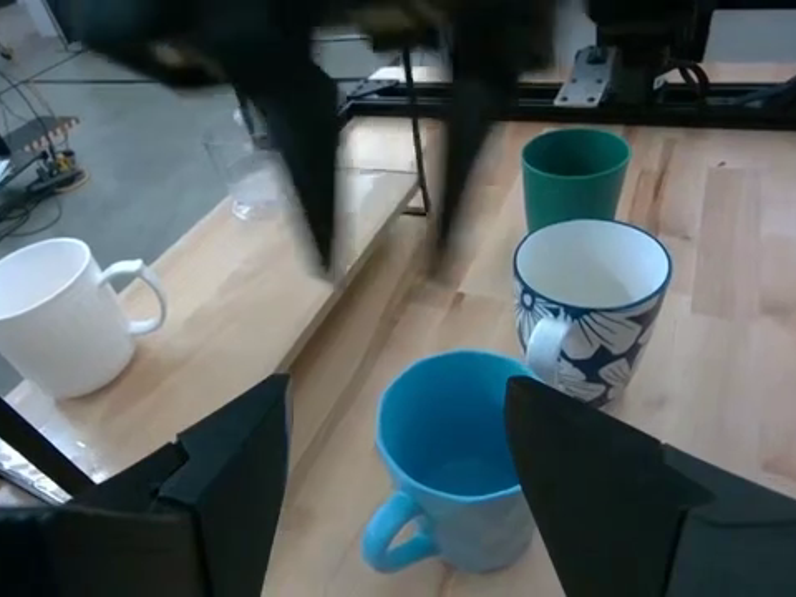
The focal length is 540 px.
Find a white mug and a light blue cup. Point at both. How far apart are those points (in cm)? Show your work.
White mug: pixel (75, 334), depth ~ 35.4 cm
Light blue cup: pixel (440, 422), depth ~ 31.3 cm
Offset across the image ~ 24.0 cm
Depth offset = 35.4 - 31.3 = 4.1 cm
Distance = sqrt(offset across the image**2 + depth offset**2) = sqrt(24.0**2 + 4.1**2) = 24.3 cm
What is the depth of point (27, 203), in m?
2.79
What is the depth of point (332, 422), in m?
0.39
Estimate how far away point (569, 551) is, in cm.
8.2
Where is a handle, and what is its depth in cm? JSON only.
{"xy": [388, 558], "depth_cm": 25.5}
